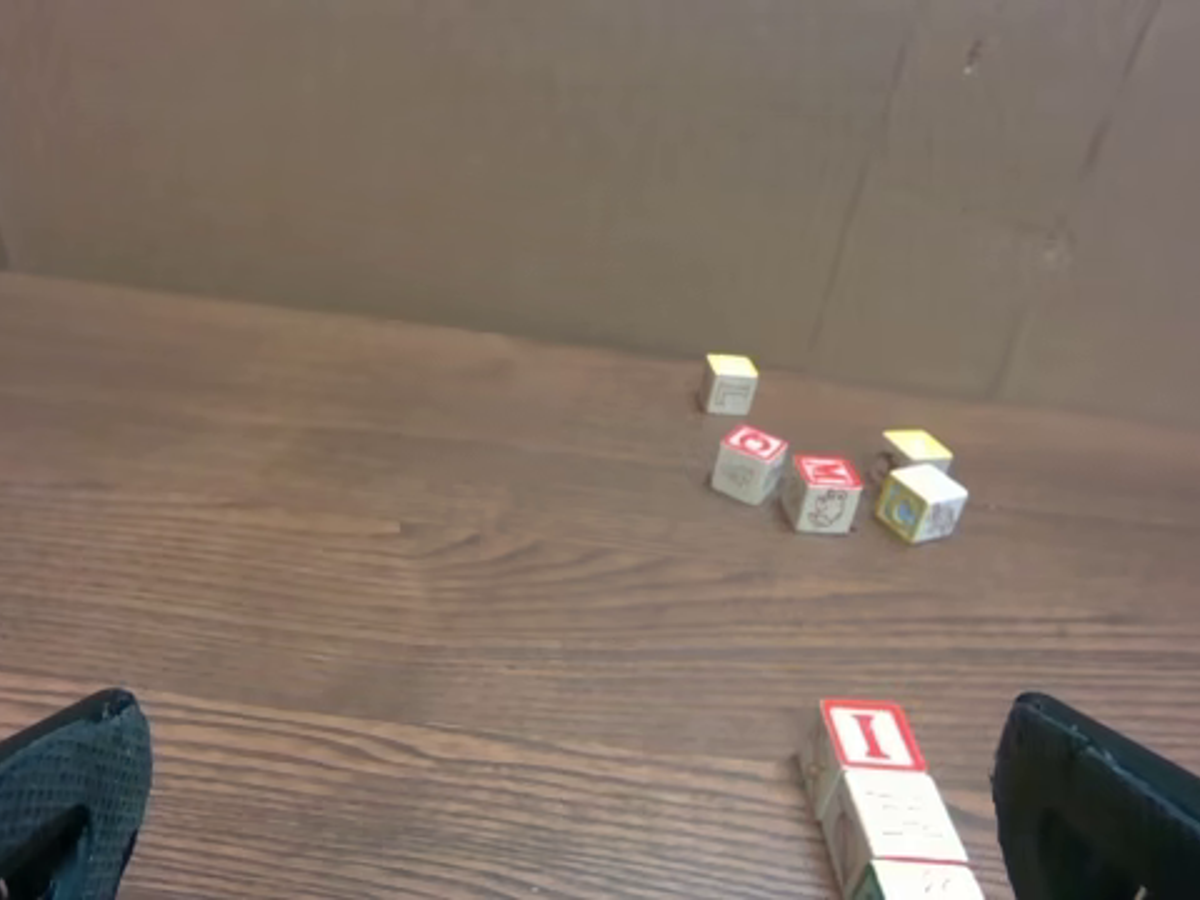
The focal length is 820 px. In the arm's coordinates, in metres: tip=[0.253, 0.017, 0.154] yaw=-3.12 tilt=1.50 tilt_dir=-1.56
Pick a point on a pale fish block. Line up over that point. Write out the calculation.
Pale fish block: at (823, 486)
Going straight down, the gripper lands: below the picture
Error right in the picture ≈ 0.154 m
Error up in the picture ≈ 0.291 m
Picture right, in the arm's axes = (cos(yaw), sin(yaw)) = (cos(-3.12), sin(-3.12)) = (-1.000, -0.022)
Picture up, in the arm's axes = (-sin(yaw), cos(yaw)) = (0.022, -1.000)
Move = error right * picture right + error up * picture up = 0.154 * (-1.000, -0.022) + 0.291 * (0.022, -1.000) = (-0.148, -0.294) m
New position = tip + move = (0.253, 0.017) + (-0.148, -0.294) = (0.105, -0.277) m
Length of the move = sqrt((-0.148)^2 + (-0.294)^2) = 0.329 m
Lined up to begin with (within 0.02 m)? 0.329 >= 0.02, so no
